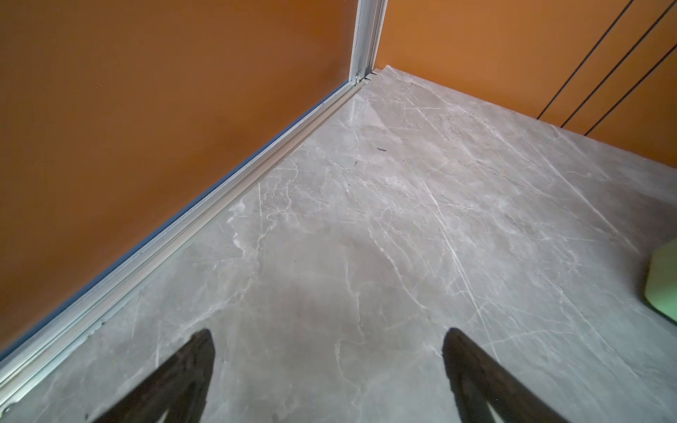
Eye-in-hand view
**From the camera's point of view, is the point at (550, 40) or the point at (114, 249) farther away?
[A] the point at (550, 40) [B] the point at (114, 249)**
[A] the point at (550, 40)

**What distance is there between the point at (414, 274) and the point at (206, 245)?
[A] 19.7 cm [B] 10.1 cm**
[A] 19.7 cm

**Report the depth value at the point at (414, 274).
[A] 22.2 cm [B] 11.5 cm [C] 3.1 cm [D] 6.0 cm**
[A] 22.2 cm

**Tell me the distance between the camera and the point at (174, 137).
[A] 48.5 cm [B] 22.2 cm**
[B] 22.2 cm

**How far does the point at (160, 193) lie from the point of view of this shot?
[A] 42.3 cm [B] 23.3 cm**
[B] 23.3 cm

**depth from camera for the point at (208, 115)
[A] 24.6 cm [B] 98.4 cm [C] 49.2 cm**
[A] 24.6 cm

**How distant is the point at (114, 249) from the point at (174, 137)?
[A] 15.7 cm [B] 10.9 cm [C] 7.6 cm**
[B] 10.9 cm

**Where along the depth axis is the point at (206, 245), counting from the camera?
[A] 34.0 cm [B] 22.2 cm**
[B] 22.2 cm

